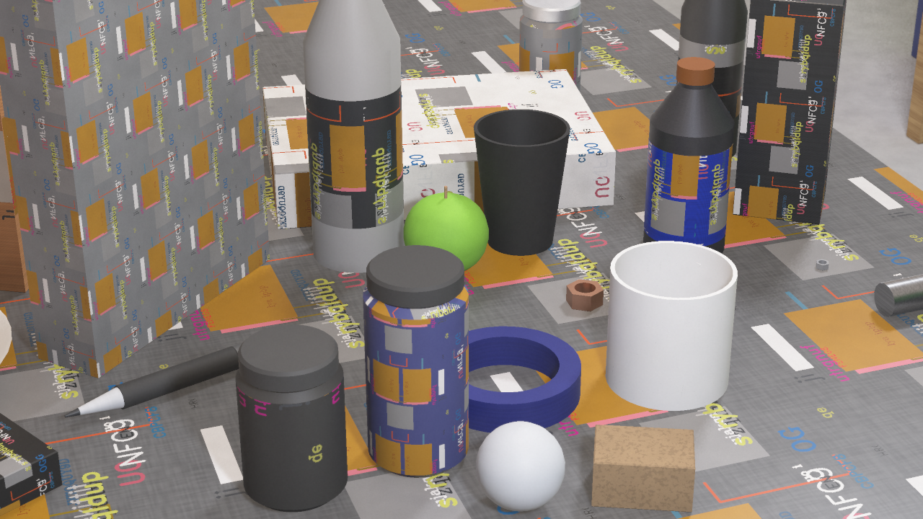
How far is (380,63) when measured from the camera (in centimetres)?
126.1

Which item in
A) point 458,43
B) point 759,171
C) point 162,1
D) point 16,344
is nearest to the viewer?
point 162,1

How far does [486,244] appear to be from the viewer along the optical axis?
4.327 feet

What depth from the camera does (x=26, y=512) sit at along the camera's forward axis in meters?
1.047

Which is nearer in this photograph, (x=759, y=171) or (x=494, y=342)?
(x=494, y=342)

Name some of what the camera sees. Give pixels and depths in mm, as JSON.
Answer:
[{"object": "ball", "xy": [520, 466], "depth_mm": 1013}]

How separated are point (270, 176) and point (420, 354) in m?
0.514

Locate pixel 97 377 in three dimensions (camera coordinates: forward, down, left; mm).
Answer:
(1189, 85, 264)

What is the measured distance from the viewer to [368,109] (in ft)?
4.173

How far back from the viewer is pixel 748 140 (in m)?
1.394

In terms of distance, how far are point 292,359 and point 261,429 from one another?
0.048 m

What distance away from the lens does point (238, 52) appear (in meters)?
1.250

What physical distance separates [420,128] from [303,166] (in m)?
0.127

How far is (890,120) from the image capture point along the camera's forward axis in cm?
366.0

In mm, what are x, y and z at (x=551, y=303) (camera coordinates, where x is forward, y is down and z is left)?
(1289, 35, -71)

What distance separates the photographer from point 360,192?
51.27 inches

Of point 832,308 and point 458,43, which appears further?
point 458,43

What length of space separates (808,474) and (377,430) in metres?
0.286
